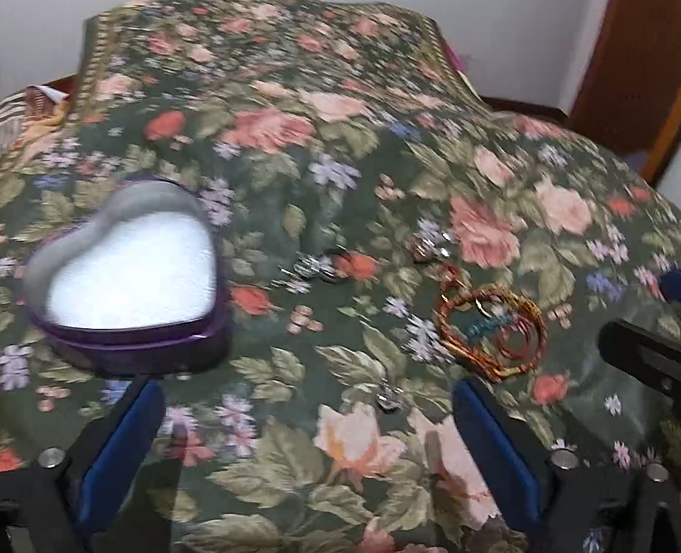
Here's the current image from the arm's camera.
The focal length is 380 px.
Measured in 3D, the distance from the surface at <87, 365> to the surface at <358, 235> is 0.153 meters.
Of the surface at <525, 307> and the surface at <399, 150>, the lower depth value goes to the surface at <525, 307>.
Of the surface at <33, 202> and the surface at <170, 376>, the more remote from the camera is the surface at <33, 202>.
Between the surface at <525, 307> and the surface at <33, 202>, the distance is 0.307 meters.
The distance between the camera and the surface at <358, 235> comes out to 0.208 meters.
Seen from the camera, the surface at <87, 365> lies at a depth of 0.128 meters.
